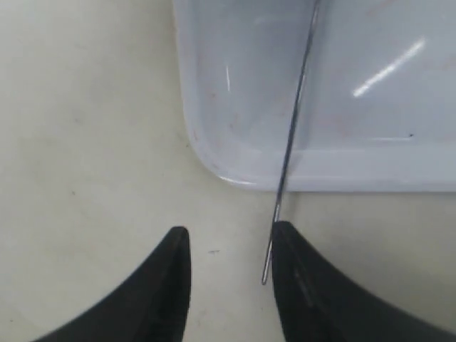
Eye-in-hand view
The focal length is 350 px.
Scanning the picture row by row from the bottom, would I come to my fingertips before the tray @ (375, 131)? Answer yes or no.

yes

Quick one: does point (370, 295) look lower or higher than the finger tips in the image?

lower

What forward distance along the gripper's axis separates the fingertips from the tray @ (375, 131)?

1.4 in

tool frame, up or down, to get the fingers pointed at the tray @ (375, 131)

up

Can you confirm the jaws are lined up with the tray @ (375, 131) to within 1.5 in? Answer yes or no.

no

